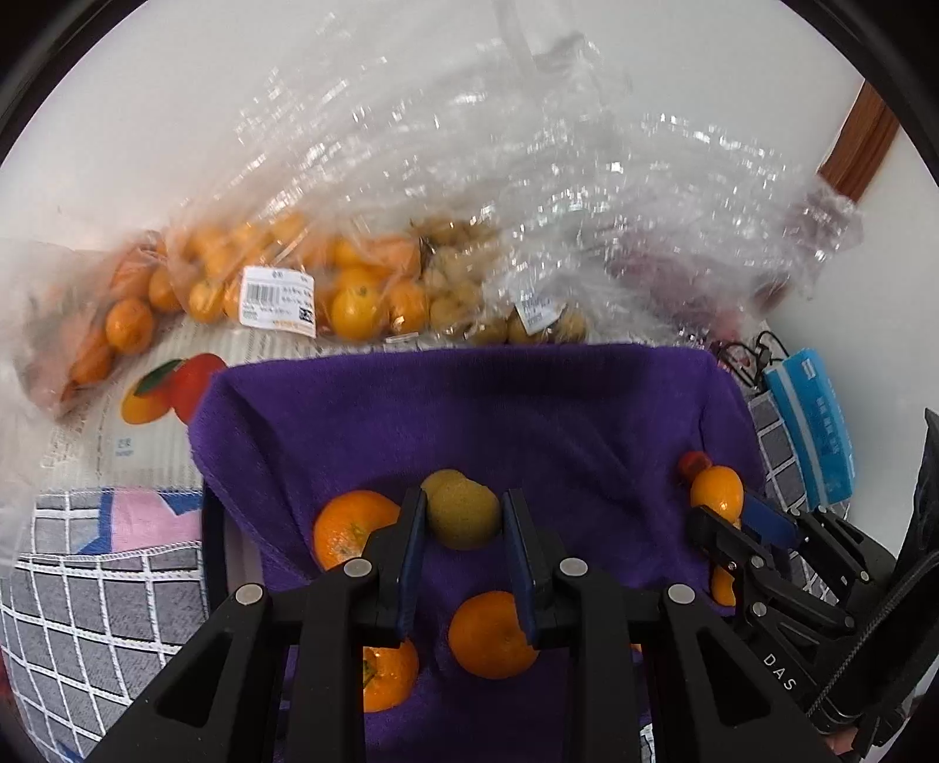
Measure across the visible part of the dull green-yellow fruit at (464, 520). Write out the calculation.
Real span ≈ 2.3 cm
Endpoints: (460, 479), (467, 549)
Span in pixels = sqrt((467 - 460)^2 + (549 - 479)^2) = 70 px
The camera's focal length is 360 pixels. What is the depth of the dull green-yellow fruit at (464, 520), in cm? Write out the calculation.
Distance from the camera = focal length * real span / span in pixels = 360 * 2.3 / 70 = 11.8 cm
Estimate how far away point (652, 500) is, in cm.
19.1
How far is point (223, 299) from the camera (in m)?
0.182
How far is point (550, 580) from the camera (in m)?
0.072
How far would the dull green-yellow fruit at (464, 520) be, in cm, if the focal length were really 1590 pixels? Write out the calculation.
Distance from the camera = focal length * real span / span in pixels = 1590 * 2.3 / 70 = 52.2 cm
